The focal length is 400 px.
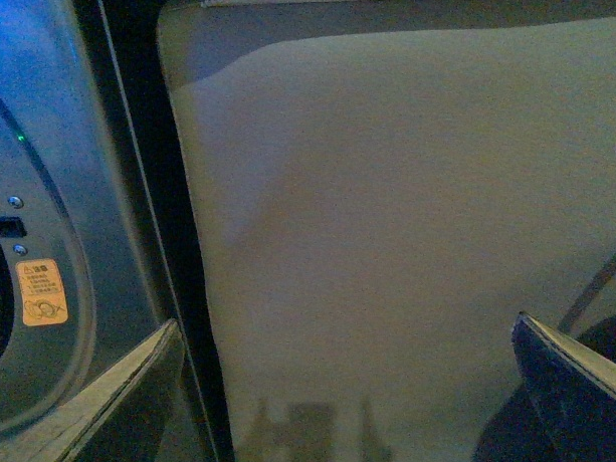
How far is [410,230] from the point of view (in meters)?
0.265

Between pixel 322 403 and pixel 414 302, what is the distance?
128 millimetres

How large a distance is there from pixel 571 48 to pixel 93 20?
0.252 meters

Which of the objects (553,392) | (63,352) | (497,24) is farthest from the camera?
(63,352)

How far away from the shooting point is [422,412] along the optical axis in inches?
13.56

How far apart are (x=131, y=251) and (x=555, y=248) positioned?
0.926 feet

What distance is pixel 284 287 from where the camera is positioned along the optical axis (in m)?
0.289

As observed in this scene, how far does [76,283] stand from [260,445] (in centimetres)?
22.7

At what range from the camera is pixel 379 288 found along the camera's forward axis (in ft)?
0.941

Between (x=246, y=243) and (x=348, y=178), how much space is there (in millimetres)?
82

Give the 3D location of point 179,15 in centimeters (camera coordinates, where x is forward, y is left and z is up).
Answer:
(21.2, 6.8, 11.5)

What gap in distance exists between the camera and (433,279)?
282 millimetres

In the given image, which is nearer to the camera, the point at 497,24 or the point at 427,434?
the point at 497,24

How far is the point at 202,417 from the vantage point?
36.1 cm

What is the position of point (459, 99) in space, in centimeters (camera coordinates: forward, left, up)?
(22.6, -8.6, 7.4)

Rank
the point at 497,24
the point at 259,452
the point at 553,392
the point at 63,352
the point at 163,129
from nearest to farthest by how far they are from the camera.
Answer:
the point at 553,392 → the point at 497,24 → the point at 163,129 → the point at 63,352 → the point at 259,452

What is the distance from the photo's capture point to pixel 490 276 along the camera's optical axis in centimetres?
28.0

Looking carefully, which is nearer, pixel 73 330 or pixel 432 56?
pixel 432 56

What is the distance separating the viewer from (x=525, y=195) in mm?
253

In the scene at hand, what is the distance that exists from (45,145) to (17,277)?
109 mm

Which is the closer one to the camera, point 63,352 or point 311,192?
point 311,192

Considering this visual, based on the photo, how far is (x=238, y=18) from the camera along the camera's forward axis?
8.27 inches

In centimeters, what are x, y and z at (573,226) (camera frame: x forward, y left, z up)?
(26.2, -17.5, 0.3)
